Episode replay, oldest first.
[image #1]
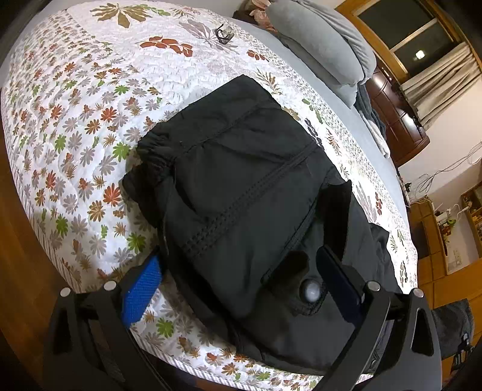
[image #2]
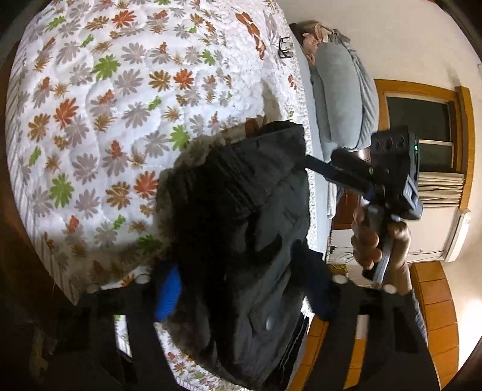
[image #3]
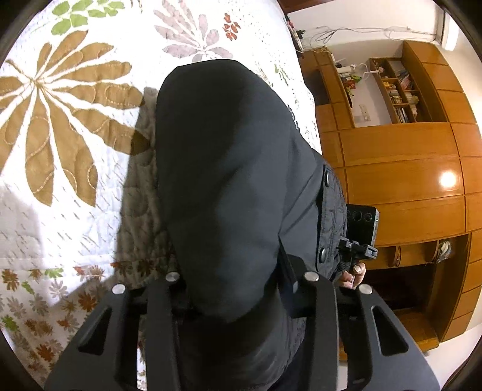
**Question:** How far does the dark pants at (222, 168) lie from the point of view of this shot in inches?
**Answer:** 3.4

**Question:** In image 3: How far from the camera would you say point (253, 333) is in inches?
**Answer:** 3.0

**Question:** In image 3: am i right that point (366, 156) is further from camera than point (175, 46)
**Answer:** Yes

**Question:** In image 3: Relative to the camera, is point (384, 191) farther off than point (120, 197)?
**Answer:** Yes

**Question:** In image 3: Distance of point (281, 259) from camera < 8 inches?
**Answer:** Yes

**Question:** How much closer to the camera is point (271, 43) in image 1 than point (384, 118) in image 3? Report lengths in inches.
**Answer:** 41.6

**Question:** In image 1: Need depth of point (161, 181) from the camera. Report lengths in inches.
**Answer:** 3.3

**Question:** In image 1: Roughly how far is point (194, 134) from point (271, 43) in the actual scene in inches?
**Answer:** 34.6

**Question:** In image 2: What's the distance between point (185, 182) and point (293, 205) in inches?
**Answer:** 3.9

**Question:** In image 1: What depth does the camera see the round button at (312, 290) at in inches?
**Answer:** 4.2

